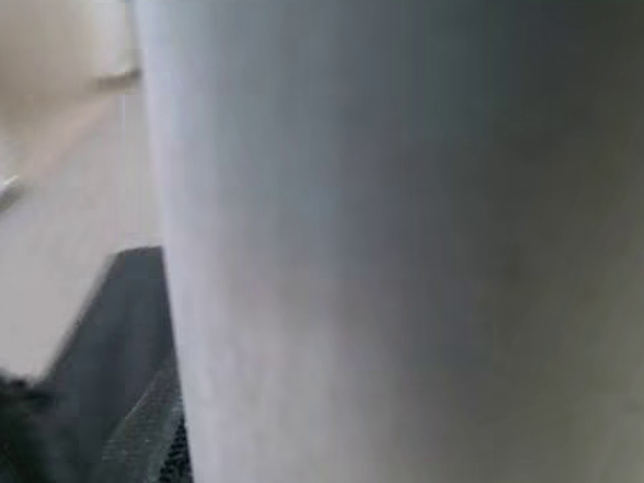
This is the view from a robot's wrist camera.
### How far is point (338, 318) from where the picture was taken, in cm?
5.0 cm from the camera.

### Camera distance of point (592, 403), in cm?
5.1 cm.

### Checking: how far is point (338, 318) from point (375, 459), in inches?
About 0.6 in.

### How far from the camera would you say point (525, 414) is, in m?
Close to 0.051 m.

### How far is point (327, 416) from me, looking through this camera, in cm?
Its depth is about 5.4 cm.

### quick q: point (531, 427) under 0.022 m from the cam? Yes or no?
no

